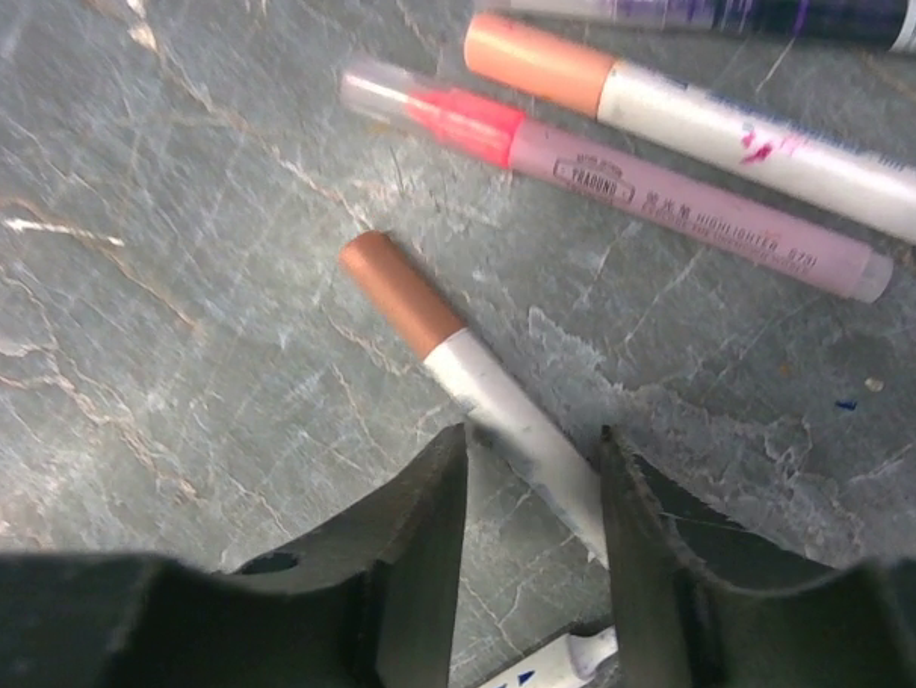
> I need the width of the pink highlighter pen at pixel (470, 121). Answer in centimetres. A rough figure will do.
1 cm.
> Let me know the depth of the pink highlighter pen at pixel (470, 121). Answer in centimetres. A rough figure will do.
14 cm.
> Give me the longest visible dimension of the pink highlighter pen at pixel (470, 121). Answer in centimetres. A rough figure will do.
12 cm.
